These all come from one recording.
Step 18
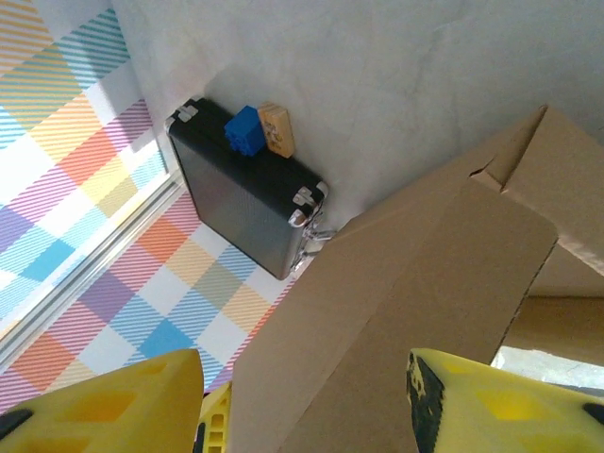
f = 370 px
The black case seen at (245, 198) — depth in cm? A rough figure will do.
44
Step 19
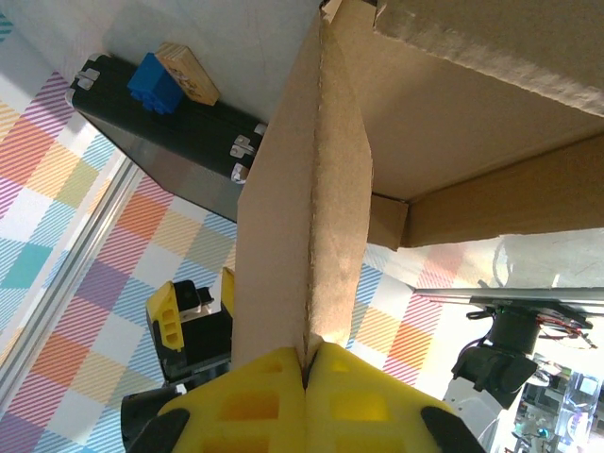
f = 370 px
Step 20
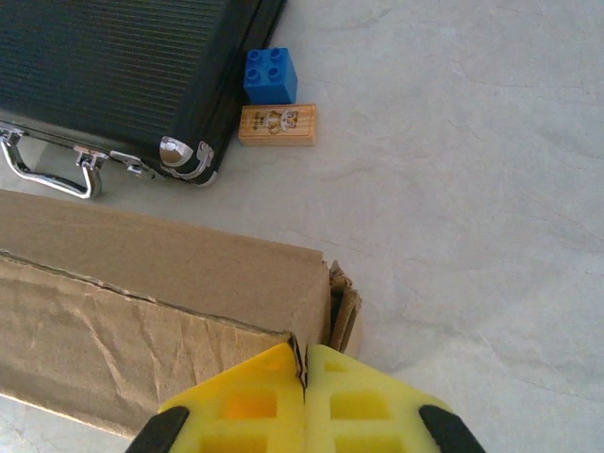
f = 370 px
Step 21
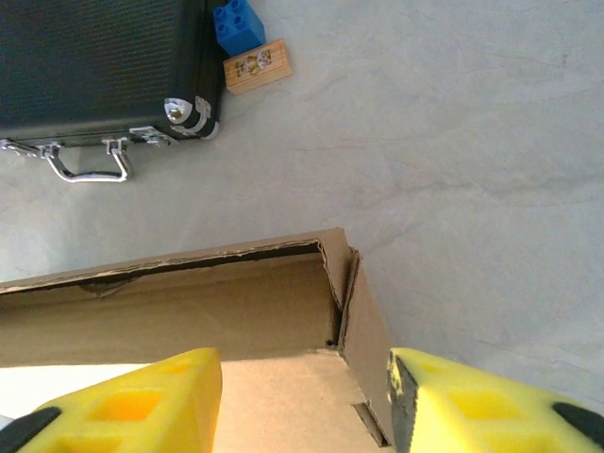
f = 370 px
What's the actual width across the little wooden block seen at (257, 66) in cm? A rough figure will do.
3
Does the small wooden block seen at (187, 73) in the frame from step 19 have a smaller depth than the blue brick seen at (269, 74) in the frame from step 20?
no
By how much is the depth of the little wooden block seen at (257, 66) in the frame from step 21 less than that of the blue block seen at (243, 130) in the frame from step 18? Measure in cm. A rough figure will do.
6
